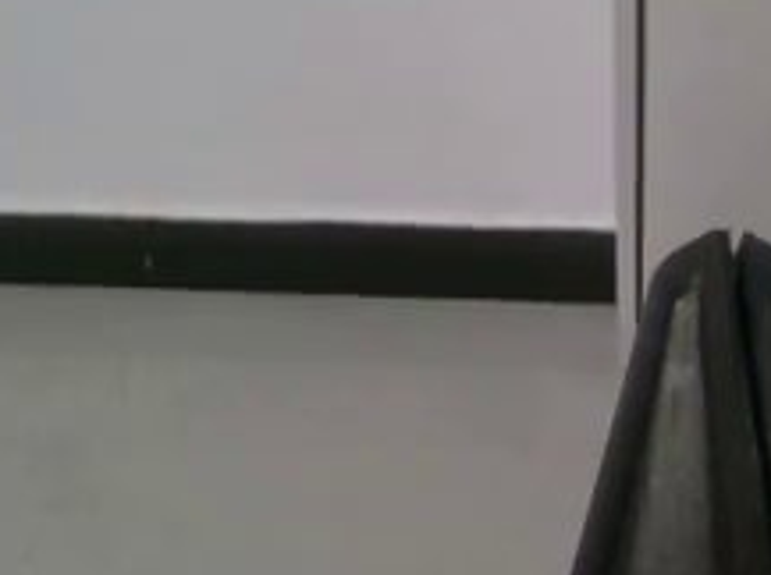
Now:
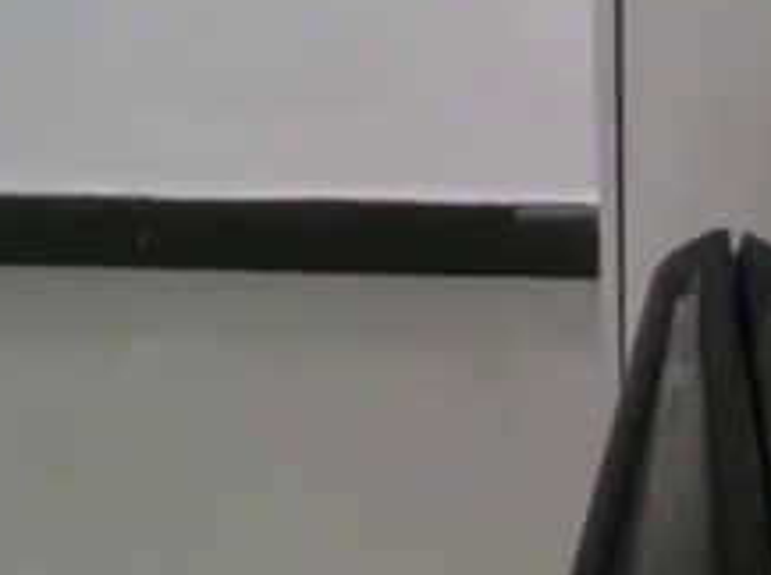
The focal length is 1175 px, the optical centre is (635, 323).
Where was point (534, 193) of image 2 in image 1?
[551, 218]
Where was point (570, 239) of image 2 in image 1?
[588, 265]
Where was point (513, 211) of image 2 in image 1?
[529, 236]
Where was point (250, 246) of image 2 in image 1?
[258, 269]
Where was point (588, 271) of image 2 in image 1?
[604, 296]
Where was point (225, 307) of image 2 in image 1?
[232, 331]
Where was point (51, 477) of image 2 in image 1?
[50, 508]
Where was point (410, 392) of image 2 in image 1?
[420, 423]
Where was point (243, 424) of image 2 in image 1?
[248, 454]
